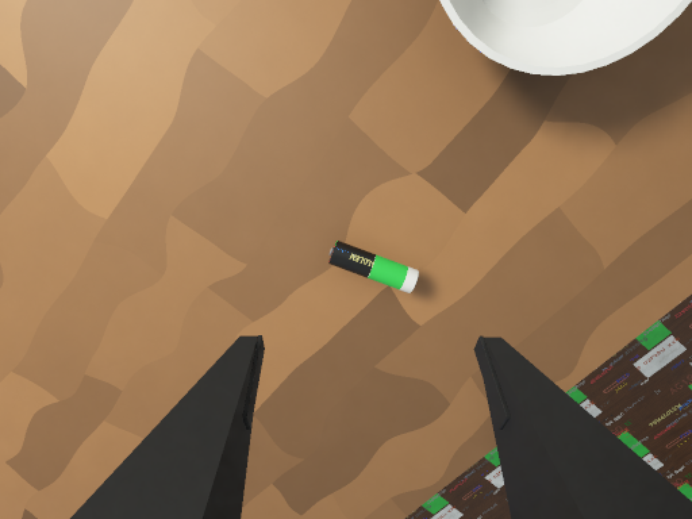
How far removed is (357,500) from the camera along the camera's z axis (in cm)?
27.7

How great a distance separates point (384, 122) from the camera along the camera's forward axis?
200mm

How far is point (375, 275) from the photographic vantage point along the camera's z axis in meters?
0.21

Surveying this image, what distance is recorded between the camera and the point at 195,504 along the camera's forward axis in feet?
0.20

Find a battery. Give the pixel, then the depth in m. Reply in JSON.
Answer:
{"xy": [373, 266], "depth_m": 0.209}

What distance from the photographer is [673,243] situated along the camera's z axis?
8.19 inches

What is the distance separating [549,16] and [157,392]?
0.32m

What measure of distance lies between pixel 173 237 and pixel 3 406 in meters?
0.19

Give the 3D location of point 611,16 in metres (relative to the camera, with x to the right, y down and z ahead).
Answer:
(0.116, -0.106, 0.165)

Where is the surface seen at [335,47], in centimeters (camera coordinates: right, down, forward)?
(-0.5, -10.7, 19.1)

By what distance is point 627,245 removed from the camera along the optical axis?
0.21 m

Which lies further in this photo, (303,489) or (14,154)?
(303,489)

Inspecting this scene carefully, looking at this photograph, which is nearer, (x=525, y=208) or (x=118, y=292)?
(x=525, y=208)

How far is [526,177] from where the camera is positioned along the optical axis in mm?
203

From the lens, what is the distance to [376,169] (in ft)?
0.68

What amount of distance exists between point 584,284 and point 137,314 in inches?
10.82

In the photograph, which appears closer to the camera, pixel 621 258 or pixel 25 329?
pixel 621 258
